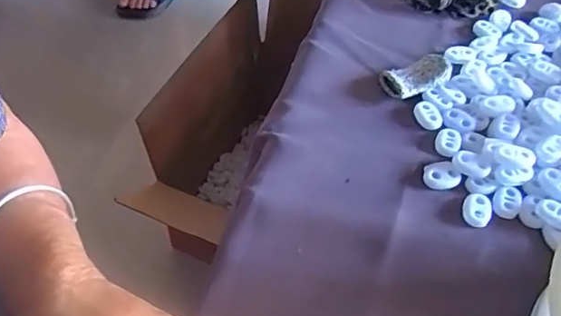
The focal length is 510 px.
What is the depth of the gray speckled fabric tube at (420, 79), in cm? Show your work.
Edges: (383, 89), (451, 64)
Physical size ≈ 5.1 cm
Apparent size = √((451 − 383)² + (89 − 64)²) = 72 px
Depth = focal length × physical size / apparent size = 510 × 5.1 / 72 = 36.1 cm
